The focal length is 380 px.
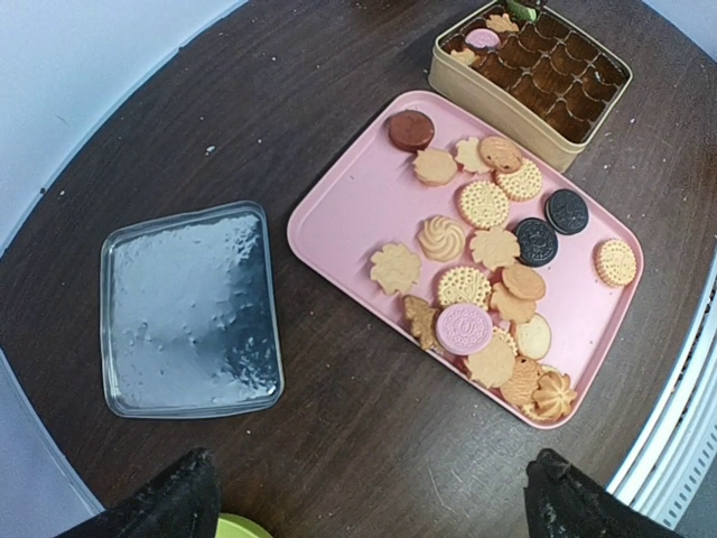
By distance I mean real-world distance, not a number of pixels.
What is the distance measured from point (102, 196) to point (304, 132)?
24.4cm

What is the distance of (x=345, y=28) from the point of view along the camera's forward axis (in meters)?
0.40

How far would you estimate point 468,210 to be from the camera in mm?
324

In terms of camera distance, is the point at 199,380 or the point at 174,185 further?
the point at 174,185

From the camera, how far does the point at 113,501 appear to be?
0.902 feet

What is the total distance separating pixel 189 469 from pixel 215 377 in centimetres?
24.3

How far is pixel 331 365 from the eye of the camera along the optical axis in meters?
0.31

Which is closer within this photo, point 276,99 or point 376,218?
point 376,218

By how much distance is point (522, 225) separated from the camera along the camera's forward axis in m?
0.32

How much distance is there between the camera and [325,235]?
0.33 metres

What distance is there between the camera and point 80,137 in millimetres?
373

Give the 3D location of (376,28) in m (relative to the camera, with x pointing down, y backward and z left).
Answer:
(-0.312, -0.397, -0.011)

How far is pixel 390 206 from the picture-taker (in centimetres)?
33.7

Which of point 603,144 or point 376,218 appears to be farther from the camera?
point 603,144

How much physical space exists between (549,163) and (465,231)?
11.7 centimetres

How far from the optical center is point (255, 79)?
0.38 meters

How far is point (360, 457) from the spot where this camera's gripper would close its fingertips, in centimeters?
21.9

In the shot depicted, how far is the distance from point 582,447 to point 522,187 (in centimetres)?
25.1

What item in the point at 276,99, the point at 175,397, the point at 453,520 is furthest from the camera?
the point at 276,99

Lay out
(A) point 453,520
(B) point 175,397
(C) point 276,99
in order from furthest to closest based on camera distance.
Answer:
(C) point 276,99 > (B) point 175,397 > (A) point 453,520

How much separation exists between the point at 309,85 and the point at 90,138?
11.61 inches

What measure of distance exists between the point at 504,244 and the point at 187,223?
29.5 centimetres

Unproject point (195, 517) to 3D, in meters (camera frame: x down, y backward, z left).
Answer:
(0.062, -0.079, 0.045)

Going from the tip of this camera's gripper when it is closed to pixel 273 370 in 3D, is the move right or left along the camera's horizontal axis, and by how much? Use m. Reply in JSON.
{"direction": "left", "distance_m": 0.080}

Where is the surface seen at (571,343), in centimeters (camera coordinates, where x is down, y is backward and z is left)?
(5.7, -30.7, -18.6)

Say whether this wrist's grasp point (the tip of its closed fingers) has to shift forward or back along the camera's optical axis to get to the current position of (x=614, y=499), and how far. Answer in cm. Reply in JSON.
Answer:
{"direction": "back", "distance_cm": 3.2}

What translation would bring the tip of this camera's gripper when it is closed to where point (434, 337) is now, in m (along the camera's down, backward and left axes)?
(-0.008, -0.197, -0.050)
